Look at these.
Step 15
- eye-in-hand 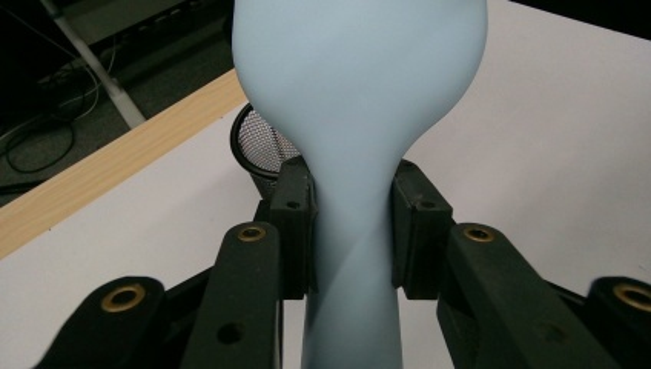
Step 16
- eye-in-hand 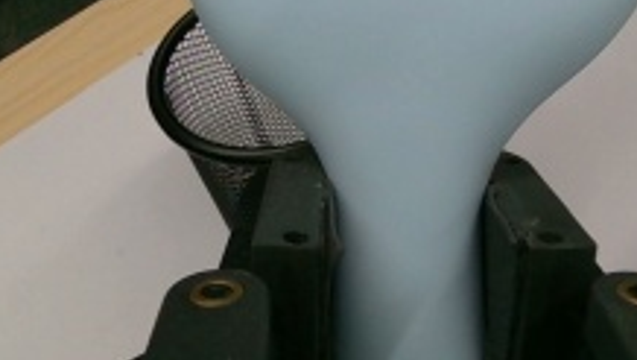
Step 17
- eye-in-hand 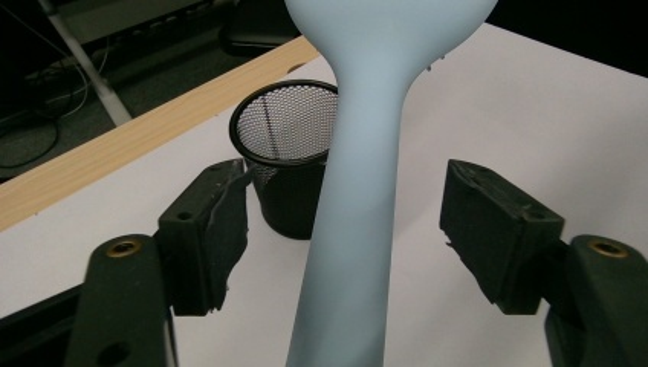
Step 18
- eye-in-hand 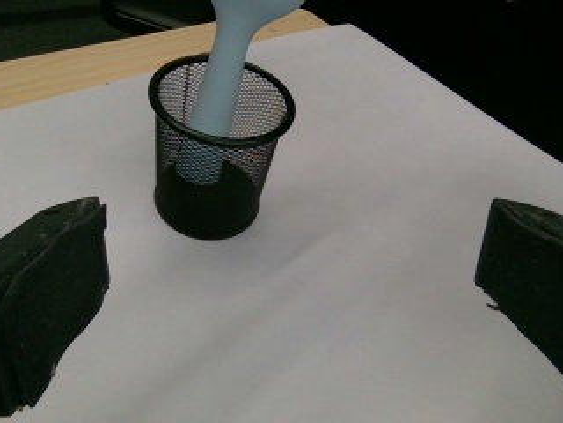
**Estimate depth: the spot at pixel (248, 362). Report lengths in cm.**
Approximately 23.7 cm.

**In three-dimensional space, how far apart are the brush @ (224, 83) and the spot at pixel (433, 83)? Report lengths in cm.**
Approximately 40.2 cm.

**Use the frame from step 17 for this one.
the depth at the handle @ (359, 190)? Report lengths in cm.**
Approximately 9.9 cm.

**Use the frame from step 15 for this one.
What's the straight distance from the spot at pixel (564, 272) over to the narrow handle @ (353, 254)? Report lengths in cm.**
Approximately 22.9 cm.

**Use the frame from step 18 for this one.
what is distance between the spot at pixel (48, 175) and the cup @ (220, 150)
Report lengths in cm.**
Approximately 15.9 cm.

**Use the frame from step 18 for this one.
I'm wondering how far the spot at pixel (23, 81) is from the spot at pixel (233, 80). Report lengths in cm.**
Approximately 27.0 cm.

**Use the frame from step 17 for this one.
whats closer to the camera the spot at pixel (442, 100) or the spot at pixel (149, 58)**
The spot at pixel (442, 100).

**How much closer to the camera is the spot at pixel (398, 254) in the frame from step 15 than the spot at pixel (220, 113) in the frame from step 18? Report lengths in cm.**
14.0 cm.

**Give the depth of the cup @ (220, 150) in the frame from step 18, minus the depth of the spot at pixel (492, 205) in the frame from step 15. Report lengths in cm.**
-6.1 cm.

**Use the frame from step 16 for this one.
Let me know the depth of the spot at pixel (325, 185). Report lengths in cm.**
Approximately 9.9 cm.

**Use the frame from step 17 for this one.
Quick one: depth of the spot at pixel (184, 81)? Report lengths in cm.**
Approximately 156.8 cm.

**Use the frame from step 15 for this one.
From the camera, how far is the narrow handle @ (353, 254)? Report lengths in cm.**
Approximately 8.9 cm.

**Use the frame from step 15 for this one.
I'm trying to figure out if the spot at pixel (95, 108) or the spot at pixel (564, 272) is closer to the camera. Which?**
The spot at pixel (564, 272).

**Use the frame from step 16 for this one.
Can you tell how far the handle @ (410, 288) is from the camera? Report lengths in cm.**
Approximately 9.2 cm.

